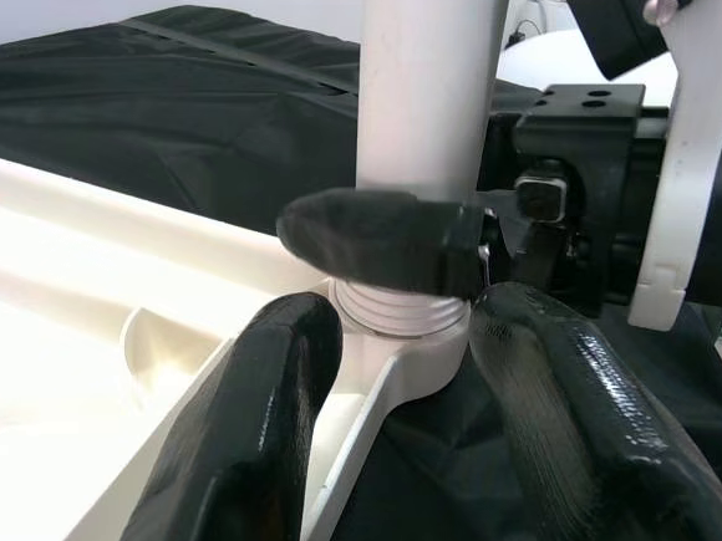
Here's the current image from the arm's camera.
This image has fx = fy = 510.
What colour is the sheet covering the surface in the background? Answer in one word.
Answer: Black
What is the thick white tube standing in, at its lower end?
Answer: The tube is standing in a round socket at the corner of the white plastic piece.
How far is the spot at pixel x=563, y=362 from where the picture was taken? Measure in mm. Leave out the unit.
Answer: 68
Depth order question: does the corner socket at x=393, y=312 come after the spot at pixel x=703, y=4 going away from the camera?
Answer: Yes.
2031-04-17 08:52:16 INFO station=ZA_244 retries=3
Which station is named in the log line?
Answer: ZA_244
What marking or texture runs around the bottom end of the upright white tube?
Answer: Ring-like ridges, like a screw thread
Give the depth of the spot at pixel x=604, y=392 relative to the camera. Measure in mm. Leave out the unit.
Answer: 62
